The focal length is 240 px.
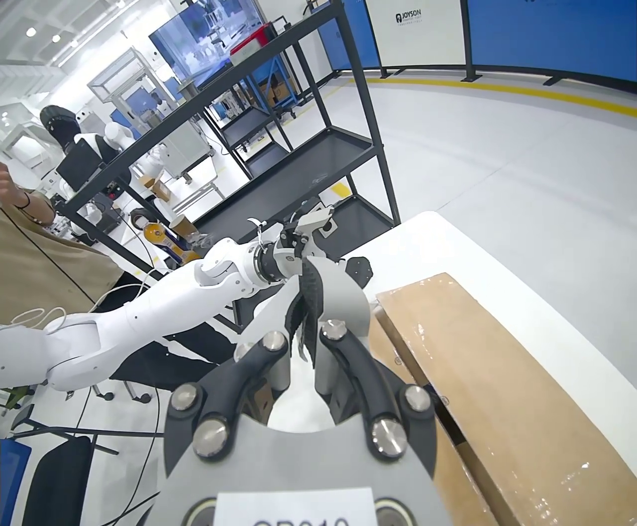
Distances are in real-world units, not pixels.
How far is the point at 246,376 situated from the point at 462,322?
31.8 centimetres

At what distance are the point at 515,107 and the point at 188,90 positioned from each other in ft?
7.469

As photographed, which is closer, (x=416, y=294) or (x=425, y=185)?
(x=416, y=294)

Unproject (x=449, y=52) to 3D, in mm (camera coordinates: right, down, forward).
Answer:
(1329, -2043, 2138)

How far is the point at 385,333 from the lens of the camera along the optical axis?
0.346m

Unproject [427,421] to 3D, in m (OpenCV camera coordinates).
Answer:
(0.031, 0.043, 0.063)

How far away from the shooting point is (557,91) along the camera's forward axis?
1576 millimetres

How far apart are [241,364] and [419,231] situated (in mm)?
645

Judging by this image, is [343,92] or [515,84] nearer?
[515,84]

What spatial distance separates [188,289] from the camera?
387 millimetres

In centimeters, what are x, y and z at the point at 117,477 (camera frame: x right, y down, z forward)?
(-112.2, 123.0, 127.1)

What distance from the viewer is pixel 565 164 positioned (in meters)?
1.213

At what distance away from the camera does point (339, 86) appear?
3518 mm

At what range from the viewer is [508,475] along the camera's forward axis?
20.2 cm

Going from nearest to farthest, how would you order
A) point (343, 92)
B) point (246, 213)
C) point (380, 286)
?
1. point (380, 286)
2. point (246, 213)
3. point (343, 92)

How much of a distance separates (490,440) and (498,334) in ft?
0.385

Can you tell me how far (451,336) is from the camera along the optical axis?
0.295m

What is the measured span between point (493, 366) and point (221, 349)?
1.193 meters

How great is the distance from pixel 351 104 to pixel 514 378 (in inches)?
133.25

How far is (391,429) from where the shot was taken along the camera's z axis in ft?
0.191

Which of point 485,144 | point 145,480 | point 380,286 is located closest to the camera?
point 380,286

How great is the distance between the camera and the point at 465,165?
1.519 meters

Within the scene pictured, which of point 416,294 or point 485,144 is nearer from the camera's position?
point 416,294
